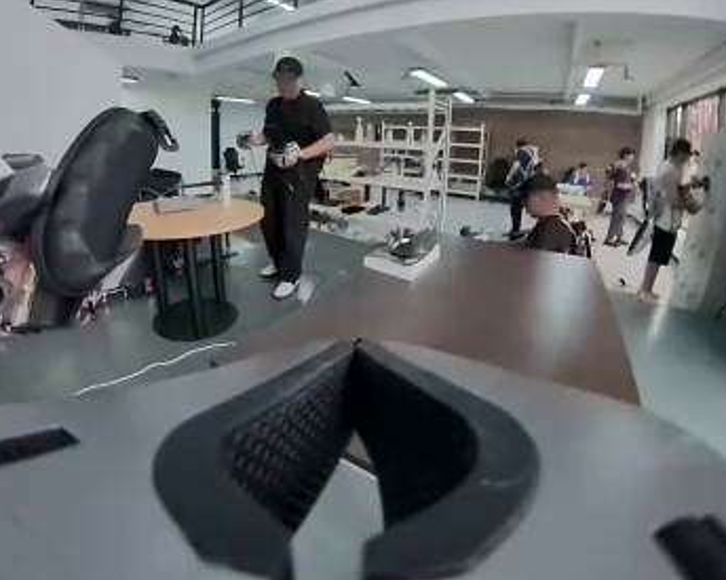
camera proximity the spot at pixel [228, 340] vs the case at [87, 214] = case at [87, 214]
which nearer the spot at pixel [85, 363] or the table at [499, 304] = table at [499, 304]
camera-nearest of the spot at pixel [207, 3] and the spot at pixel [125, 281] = spot at pixel [125, 281]
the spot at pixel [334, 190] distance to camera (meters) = 4.28
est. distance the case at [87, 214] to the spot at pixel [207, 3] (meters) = 6.76
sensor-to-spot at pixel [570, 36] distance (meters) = 2.58
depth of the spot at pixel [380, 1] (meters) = 2.27
